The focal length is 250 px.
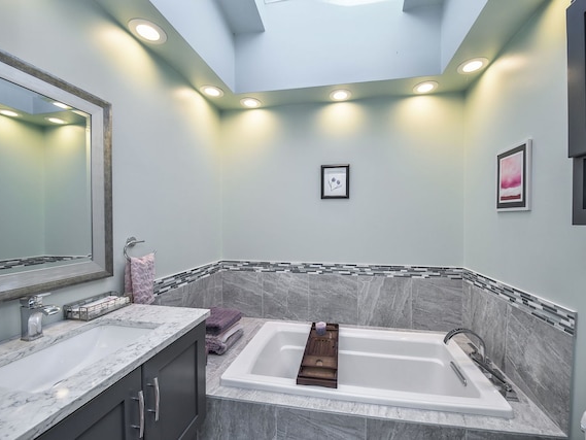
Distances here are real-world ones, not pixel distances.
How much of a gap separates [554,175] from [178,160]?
2396mm

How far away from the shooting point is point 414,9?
6.31ft

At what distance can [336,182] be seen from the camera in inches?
93.6

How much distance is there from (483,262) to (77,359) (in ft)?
8.33

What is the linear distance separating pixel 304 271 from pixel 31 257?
1842 mm

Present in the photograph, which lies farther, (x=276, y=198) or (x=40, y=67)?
(x=276, y=198)

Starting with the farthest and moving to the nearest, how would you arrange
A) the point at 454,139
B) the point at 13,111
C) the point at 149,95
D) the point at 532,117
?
the point at 454,139
the point at 149,95
the point at 532,117
the point at 13,111

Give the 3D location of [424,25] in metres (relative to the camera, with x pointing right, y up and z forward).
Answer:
(1.03, 1.51, 1.91)

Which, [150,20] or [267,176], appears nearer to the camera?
[150,20]

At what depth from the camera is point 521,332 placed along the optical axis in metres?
1.42

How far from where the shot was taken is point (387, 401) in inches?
53.6

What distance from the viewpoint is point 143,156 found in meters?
1.71

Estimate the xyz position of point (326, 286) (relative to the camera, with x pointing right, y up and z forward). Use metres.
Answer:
(0.34, -0.65, 2.42)

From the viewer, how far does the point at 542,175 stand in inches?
51.5

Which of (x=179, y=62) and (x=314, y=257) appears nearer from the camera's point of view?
(x=179, y=62)

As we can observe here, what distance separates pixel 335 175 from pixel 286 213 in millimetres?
600

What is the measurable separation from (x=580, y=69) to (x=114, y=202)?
6.76ft

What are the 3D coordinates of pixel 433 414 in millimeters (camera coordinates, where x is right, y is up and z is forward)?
(744, -1029, 1295)

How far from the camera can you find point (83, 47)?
1355mm

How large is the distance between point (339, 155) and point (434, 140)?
850mm

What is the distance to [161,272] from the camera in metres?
1.88

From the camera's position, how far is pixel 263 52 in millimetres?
2229

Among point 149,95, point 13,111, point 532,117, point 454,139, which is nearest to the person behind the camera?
point 13,111
